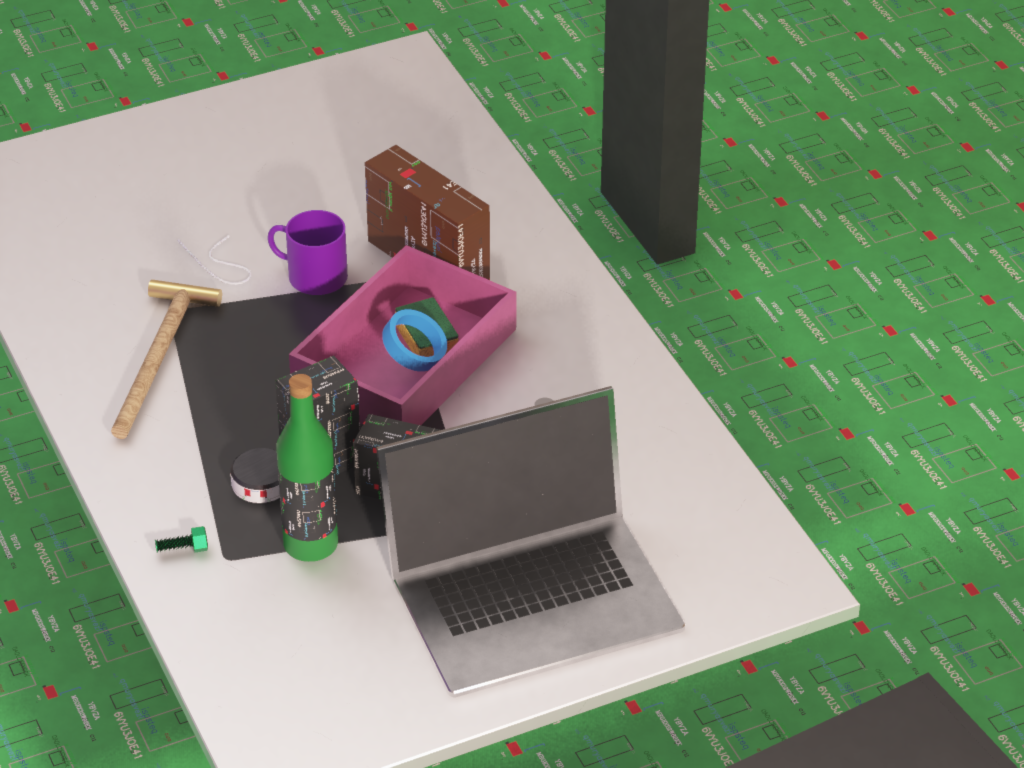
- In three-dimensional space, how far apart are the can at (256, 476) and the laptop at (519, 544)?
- about 0.39 m
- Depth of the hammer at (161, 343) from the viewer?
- about 4.30 m
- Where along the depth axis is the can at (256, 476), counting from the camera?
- about 4.07 m
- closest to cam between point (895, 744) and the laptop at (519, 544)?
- point (895, 744)
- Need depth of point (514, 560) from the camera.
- about 3.98 m
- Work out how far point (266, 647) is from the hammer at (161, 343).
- about 0.62 m
